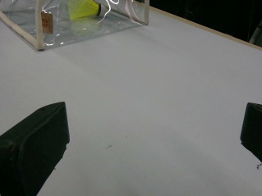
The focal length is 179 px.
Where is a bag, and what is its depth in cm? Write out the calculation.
Position in the image: (67, 24)
Edge pixels: (7, 24), (147, 24)
Size in the image = 147 - 7 = 140 px
True size ~ 28.0 cm
Distance from the camera = focal length * true size / size in the image = 179 * 28.0 / 140 = 35.8 cm
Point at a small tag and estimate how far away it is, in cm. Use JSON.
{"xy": [47, 22], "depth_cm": 28.3}
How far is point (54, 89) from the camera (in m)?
0.215
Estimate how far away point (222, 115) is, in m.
0.214
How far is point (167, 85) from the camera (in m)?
0.247
